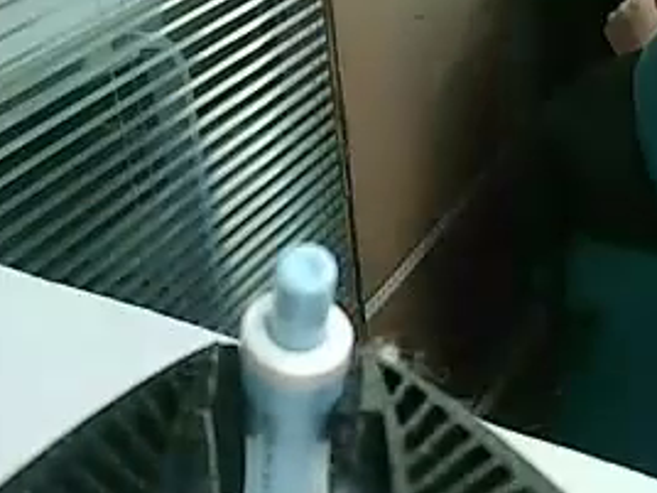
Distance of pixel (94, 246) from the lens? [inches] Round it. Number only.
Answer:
39
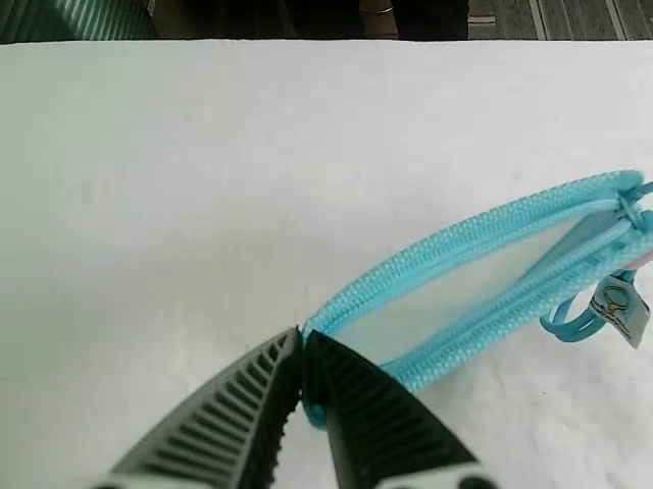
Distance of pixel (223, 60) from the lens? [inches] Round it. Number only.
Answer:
16
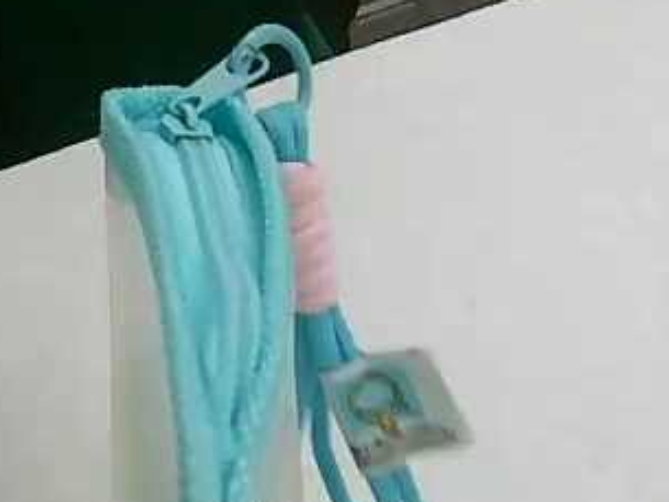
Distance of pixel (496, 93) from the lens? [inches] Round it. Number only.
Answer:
17
